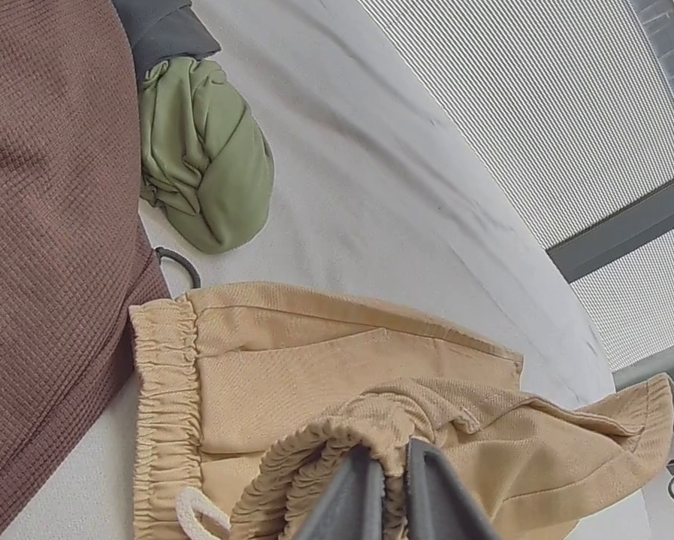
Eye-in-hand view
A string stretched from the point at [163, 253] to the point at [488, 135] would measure 120 cm.
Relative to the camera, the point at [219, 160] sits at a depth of 22 cm.
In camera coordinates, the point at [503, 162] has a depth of 121 cm.
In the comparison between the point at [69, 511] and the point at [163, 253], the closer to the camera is the point at [69, 511].
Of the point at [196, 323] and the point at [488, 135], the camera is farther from the point at [488, 135].
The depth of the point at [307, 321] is 25 cm.
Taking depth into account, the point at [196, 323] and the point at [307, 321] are 8 cm apart.
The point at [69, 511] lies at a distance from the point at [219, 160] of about 19 cm.
